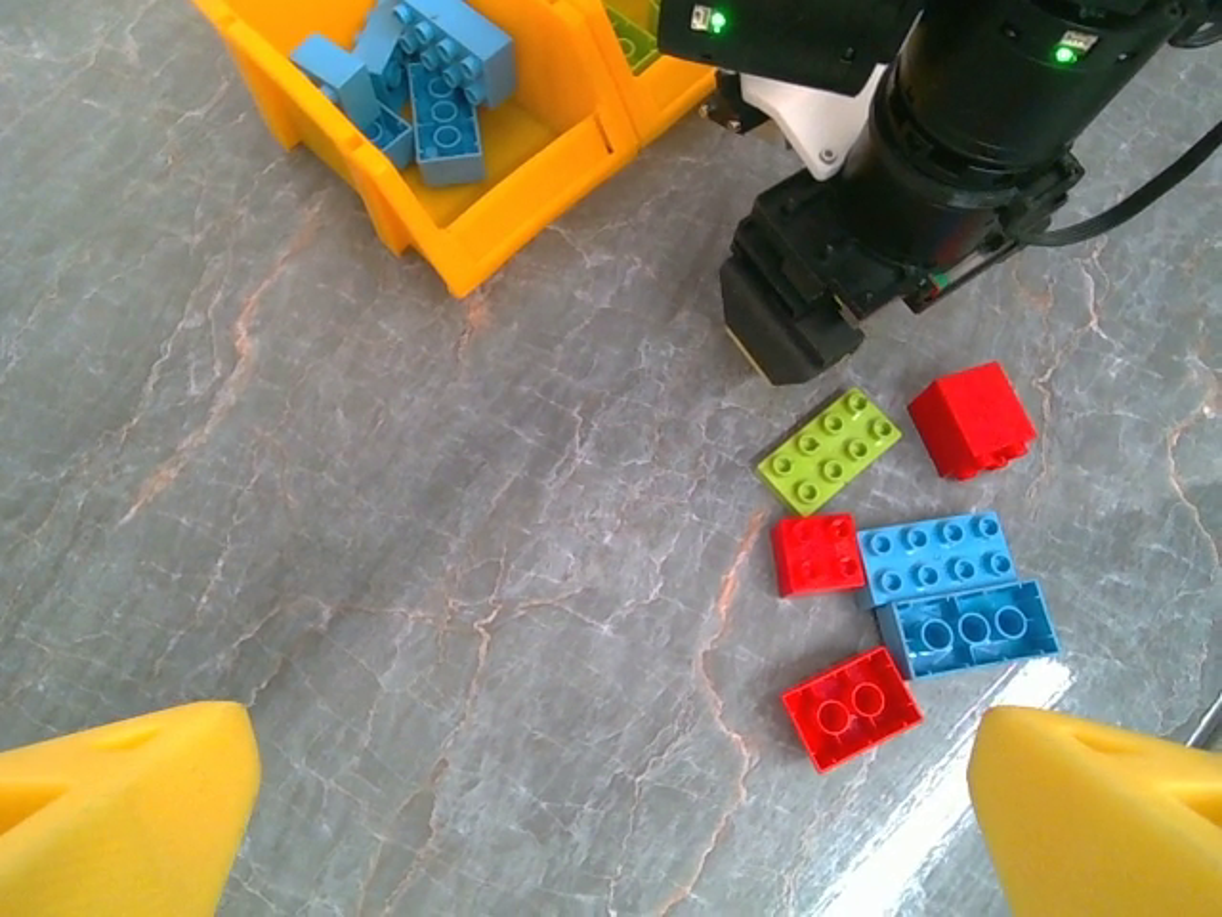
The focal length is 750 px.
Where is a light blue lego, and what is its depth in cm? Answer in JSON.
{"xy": [451, 39], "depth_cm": 35.1}
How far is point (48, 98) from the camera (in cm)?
40.5
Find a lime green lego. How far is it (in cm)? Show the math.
Location: (812, 467)
Endpoints: (806, 425), (852, 479)
Size in pixels = √((852 - 806)² + (479 - 425)²) = 71 px
True size ≈ 3.2 cm
Distance from the camera = focal length × true size / size in pixels = 750 × 3.2 / 71 = 33.8 cm
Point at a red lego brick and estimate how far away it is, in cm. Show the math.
Location: (850, 707)
Endpoints: (800, 733), (903, 682)
Size in pixels = √((903 - 800)² + (733 - 682)²) = 115 px
True size ≈ 4.6 cm
Distance from the camera = focal length × true size / size in pixels = 750 × 4.6 / 115 = 30.0 cm
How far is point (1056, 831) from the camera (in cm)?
7.8
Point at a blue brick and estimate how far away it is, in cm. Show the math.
Location: (990, 625)
Endpoints: (886, 644), (1048, 615)
Size in pixels = √((1048 - 886)² + (644 - 615)²) = 165 px
True size ≈ 6.8 cm
Distance from the camera = focal length × true size / size in pixels = 750 × 6.8 / 165 = 30.9 cm
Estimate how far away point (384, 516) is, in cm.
33.6
